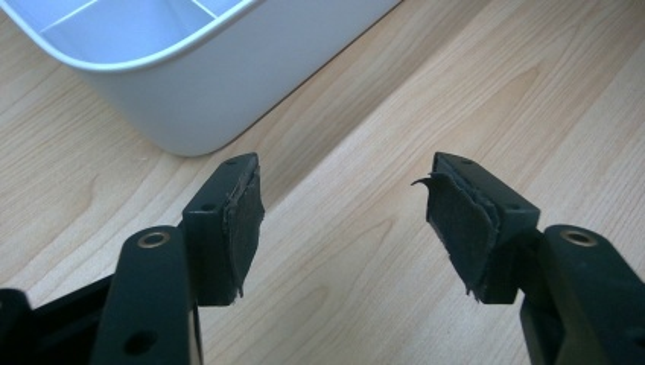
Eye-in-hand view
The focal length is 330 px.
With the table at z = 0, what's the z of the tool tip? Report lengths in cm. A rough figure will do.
7 cm
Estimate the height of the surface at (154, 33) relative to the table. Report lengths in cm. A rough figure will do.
3 cm
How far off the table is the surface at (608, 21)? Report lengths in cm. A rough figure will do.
0 cm
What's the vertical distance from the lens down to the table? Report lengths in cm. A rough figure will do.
17 cm
